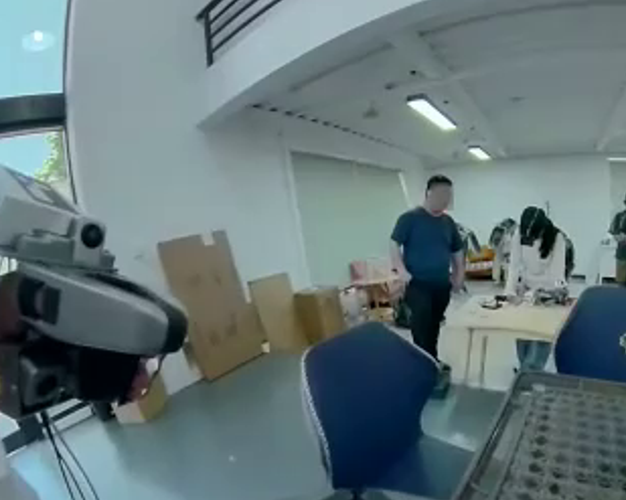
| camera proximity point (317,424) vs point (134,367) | Point (134,367) |
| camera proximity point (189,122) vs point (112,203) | Point (112,203) |
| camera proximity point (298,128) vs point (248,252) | Point (248,252) |
